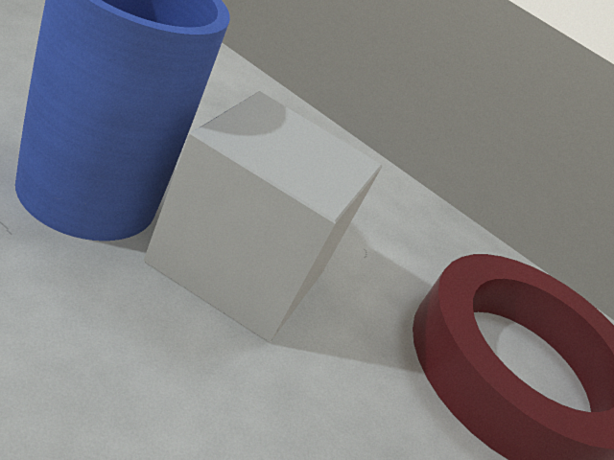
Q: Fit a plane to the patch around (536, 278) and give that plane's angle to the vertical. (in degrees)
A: 90°
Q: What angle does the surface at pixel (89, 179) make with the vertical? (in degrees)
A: 1°
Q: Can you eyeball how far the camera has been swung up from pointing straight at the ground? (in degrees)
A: 56°
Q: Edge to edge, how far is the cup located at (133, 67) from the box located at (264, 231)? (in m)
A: 0.01 meters
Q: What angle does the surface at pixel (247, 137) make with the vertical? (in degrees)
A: 90°
